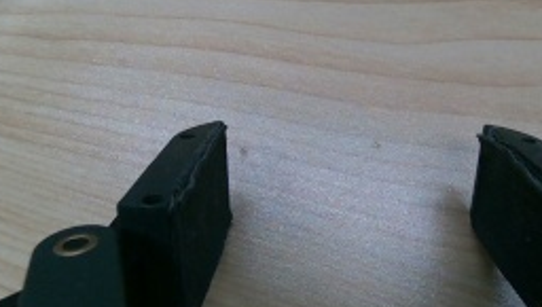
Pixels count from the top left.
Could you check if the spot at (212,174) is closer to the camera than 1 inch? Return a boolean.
false
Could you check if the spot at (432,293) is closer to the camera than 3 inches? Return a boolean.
false
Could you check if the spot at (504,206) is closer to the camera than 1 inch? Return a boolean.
false
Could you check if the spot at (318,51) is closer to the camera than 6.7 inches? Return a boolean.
true
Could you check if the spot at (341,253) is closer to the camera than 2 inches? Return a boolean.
false
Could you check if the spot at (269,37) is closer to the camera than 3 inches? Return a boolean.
false
